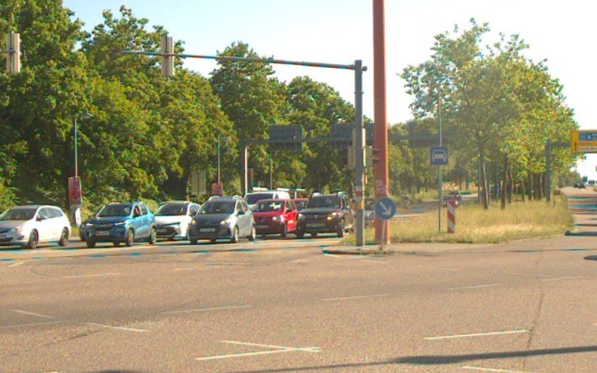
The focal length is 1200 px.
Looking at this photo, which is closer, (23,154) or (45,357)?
(45,357)

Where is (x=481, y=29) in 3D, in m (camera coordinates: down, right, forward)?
(-8.92, 10.89, 71.74)

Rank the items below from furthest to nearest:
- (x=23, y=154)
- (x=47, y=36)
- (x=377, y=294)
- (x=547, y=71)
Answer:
(x=547, y=71) > (x=23, y=154) > (x=47, y=36) > (x=377, y=294)

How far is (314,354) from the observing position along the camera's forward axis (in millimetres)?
11273

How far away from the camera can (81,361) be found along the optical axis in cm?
1074

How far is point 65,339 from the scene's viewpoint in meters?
12.5

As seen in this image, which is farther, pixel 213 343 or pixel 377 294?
pixel 377 294

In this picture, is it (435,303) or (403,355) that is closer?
(403,355)

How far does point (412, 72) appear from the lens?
72679 mm

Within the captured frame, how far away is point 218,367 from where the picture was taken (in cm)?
1043

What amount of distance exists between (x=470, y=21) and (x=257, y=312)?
5922cm

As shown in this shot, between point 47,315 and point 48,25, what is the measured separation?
146 ft

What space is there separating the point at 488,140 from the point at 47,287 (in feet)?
188

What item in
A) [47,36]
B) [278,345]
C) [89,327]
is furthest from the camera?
[47,36]

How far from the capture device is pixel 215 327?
13607mm

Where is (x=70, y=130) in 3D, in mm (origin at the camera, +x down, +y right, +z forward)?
(-2997, -12804, 67065)

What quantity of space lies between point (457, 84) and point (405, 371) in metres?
63.3

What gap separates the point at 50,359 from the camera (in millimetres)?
10862

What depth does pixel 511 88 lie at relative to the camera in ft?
234

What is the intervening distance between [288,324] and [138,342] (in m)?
2.48

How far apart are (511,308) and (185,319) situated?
440cm

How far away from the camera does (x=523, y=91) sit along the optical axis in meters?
74.5

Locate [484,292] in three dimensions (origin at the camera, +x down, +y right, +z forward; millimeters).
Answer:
(1559, 2862, 18599)
